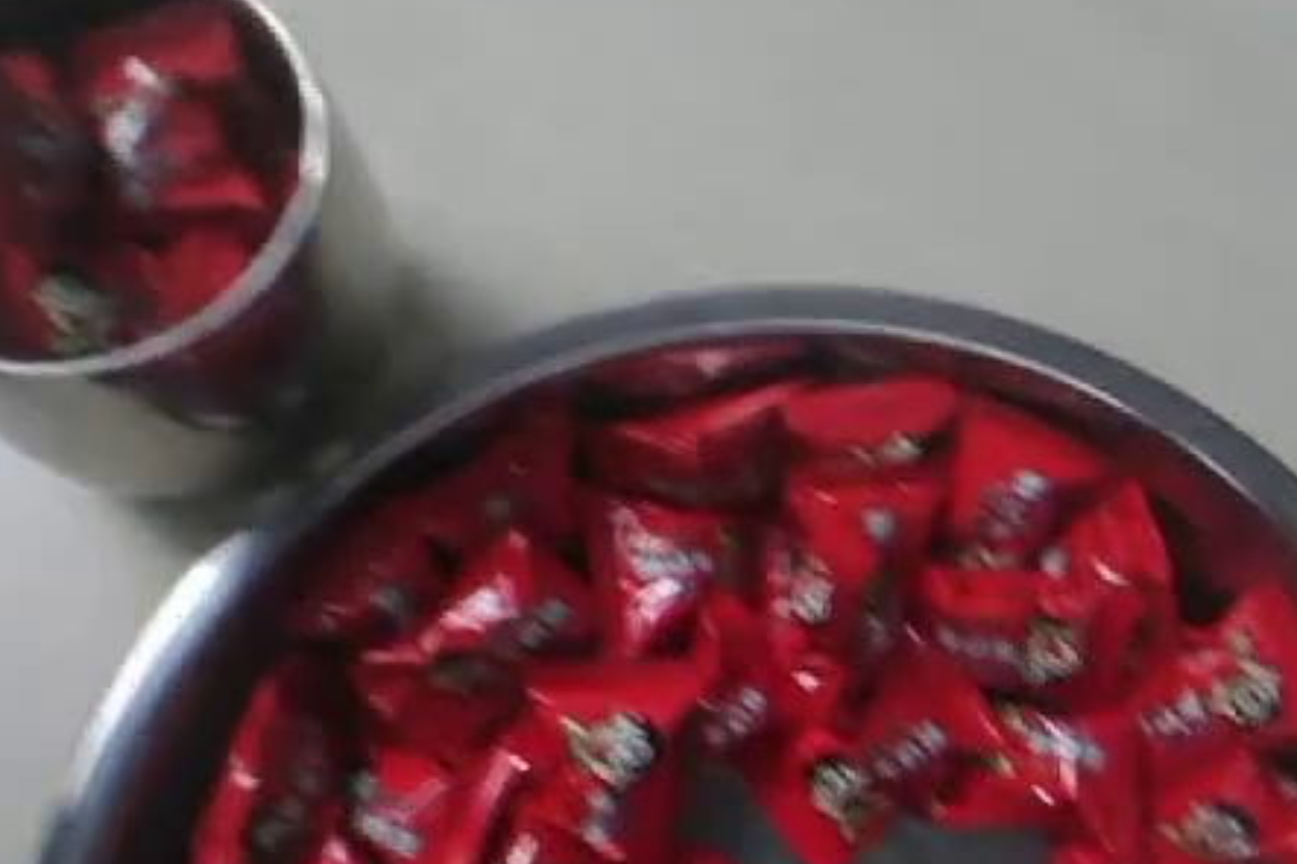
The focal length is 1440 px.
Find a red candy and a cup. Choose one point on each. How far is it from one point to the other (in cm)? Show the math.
Red candy: at (1026, 473), depth ≈ 24.9 cm
Cup: at (180, 414), depth ≈ 20.7 cm
Offset across the image ≈ 13.1 cm
Depth offset = 24.9 - 20.7 = 4.2 cm
Total distance = sqrt(offset across the image^2 + depth offset^2) = sqrt(13.1^2 + 4.2^2) = 13.8 cm
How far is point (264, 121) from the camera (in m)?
0.208
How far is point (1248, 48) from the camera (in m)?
0.297
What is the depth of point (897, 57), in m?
0.292
